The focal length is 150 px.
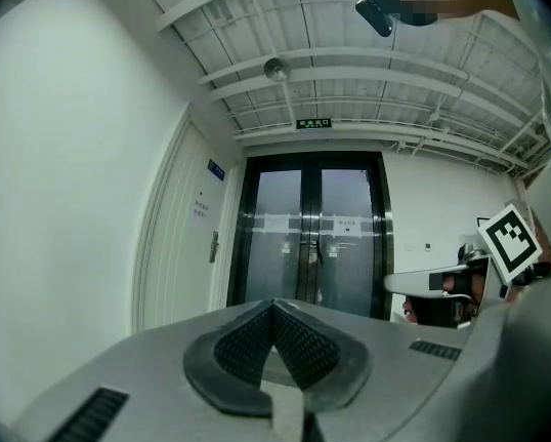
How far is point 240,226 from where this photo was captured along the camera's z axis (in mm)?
1985

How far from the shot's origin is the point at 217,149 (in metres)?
1.553

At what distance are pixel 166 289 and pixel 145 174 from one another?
845mm

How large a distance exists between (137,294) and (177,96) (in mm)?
1493

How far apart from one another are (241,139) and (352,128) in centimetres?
140.2

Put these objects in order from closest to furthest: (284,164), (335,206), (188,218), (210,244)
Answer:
1. (188,218)
2. (210,244)
3. (335,206)
4. (284,164)

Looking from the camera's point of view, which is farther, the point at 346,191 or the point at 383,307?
the point at 346,191

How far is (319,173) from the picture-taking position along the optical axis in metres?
1.995

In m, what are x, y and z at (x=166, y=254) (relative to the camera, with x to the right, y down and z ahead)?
(-0.819, 0.253, 0.998)

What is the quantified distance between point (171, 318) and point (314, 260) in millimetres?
1523

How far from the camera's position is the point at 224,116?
160.0 centimetres

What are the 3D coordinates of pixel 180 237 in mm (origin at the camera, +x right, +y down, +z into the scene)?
(-781, 133, 1147)

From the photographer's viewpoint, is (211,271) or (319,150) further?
(319,150)

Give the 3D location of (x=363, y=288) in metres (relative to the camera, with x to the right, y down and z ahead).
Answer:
(0.983, 0.748, 1.525)

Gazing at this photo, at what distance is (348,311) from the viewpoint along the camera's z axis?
4.900 ft

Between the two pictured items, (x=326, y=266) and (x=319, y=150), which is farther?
(x=319, y=150)

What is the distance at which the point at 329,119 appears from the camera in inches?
50.58

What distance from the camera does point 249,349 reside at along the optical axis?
72 millimetres

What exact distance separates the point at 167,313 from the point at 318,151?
8.021 feet

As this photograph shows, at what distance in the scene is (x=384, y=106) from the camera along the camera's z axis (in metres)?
1.330

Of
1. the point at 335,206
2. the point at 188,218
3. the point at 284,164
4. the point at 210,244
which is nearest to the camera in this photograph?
the point at 188,218

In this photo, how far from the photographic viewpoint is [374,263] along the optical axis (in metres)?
1.566

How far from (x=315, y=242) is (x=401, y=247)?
0.985 metres
